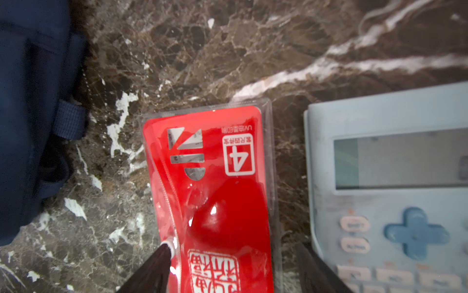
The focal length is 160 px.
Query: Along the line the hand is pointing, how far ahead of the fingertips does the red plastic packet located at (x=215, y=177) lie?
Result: 2.0 cm
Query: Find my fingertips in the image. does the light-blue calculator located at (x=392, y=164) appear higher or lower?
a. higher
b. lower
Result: a.
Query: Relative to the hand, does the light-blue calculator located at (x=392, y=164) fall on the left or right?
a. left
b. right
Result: b.
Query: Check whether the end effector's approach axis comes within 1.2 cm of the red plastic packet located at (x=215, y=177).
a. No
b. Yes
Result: a.
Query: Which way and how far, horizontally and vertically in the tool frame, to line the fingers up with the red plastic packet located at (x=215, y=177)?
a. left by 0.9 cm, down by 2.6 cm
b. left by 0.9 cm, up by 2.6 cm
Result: b.
